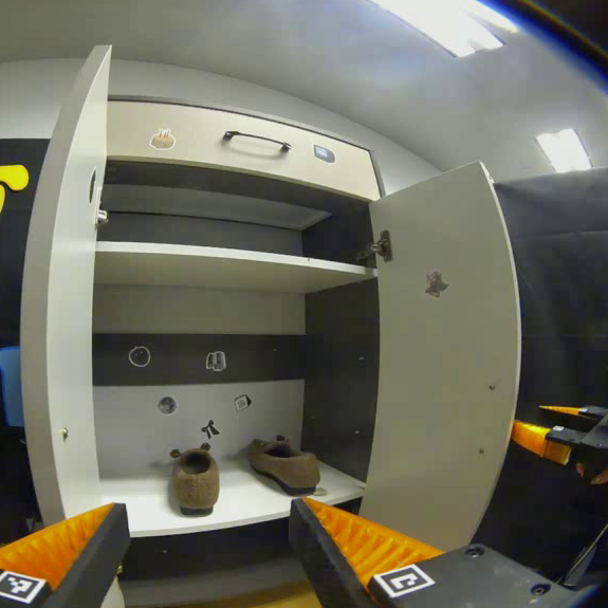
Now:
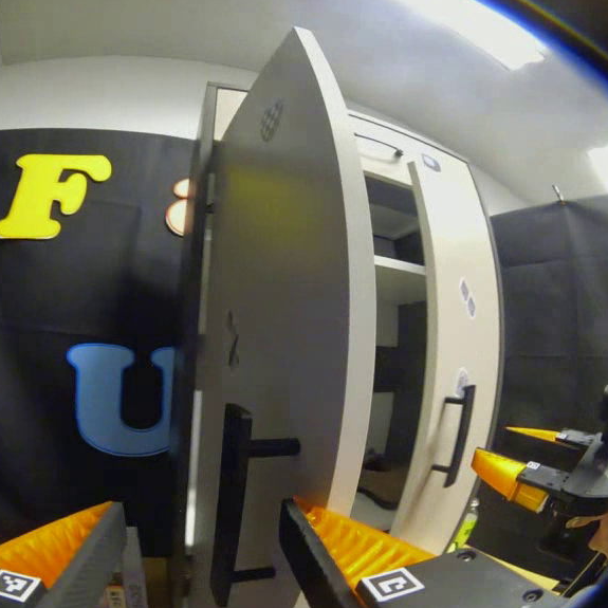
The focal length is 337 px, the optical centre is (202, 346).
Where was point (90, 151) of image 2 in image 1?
[9, 161]
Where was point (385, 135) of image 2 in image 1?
[270, 130]
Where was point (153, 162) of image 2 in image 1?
hidden
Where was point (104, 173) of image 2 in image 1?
[21, 183]
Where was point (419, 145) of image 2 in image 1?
[312, 136]
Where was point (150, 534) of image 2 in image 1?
hidden
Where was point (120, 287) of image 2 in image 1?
hidden
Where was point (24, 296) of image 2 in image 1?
out of view
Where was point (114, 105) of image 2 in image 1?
[36, 112]
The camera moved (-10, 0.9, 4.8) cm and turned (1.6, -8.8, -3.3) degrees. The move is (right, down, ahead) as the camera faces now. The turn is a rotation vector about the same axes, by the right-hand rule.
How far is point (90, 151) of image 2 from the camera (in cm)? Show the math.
Same point in image 1: (9, 161)
Lens distortion: too large to triangulate
Depth by eye ≈ 84.8 cm
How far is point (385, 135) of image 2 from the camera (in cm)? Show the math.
Same point in image 1: (270, 130)
Lens distortion: too large to triangulate
Depth by eye ≈ 43.5 cm
